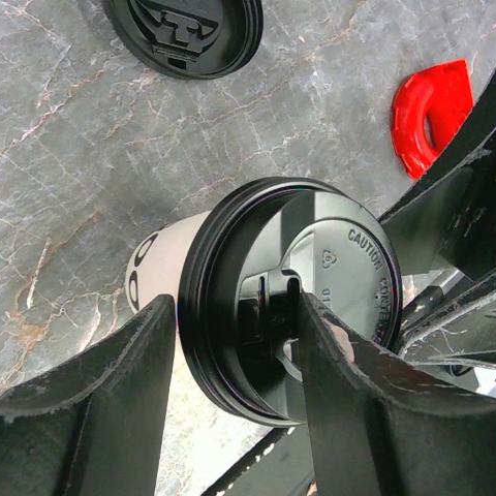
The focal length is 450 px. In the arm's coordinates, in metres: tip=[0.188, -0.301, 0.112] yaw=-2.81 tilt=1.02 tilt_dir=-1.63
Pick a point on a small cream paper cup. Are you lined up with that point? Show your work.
Small cream paper cup: at (162, 274)
Going straight down, the gripper lands at: (234, 305)
Error right in the picture ≈ -0.011 m
Error up in the picture ≈ 0.010 m
Picture right, in the arm's axes = (cos(yaw), sin(yaw)) = (cos(-2.81), sin(-2.81)) = (-0.946, -0.326)
Picture up, in the arm's axes = (-sin(yaw), cos(yaw)) = (0.326, -0.946)
Move = error right × picture right + error up × picture up = -0.011 × (-0.946, -0.326) + 0.010 × (0.326, -0.946) = (0.014, -0.006) m
Goal = tip + move = (0.188, -0.301) + (0.014, -0.006) = (0.202, -0.307) m
Length of the move = √(0.014² + (-0.006)²) = 0.015 m
Lined up (within 0.02 m)? 0.015 < 0.02, so yes
